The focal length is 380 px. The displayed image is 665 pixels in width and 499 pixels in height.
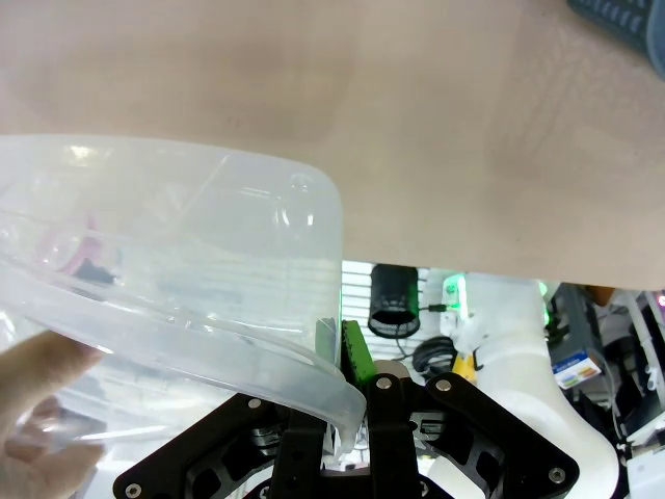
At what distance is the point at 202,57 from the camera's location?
0.855 feet

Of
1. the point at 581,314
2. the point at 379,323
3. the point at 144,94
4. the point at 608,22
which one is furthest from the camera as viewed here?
the point at 581,314

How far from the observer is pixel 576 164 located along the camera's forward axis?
0.938ft

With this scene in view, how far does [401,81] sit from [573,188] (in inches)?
7.57

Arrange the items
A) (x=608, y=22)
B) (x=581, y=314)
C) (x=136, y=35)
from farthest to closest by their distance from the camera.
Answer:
(x=581, y=314)
(x=136, y=35)
(x=608, y=22)

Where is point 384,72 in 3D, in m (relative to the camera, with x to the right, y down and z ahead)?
(0.039, -0.138, 0.259)

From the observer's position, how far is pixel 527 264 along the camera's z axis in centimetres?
37.7

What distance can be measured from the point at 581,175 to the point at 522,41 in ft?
0.46

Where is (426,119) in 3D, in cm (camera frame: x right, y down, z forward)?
(7.4, -11.0, 28.1)

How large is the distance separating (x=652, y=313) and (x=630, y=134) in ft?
6.16

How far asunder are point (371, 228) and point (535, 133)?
17.9 centimetres

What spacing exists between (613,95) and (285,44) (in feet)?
0.89

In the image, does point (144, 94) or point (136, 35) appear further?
point (144, 94)

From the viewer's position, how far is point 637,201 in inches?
11.71

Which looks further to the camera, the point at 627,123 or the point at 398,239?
the point at 398,239

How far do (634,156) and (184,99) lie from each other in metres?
0.41

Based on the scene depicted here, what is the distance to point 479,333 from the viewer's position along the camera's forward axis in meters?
0.49

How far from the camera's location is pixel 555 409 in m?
0.37

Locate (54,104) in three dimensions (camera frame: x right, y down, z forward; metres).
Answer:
(-0.288, -0.157, 0.291)

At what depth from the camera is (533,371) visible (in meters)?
0.41

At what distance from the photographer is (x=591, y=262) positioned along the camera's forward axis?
1.191 feet

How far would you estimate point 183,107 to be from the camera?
0.964ft

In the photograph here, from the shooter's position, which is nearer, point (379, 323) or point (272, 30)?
point (272, 30)
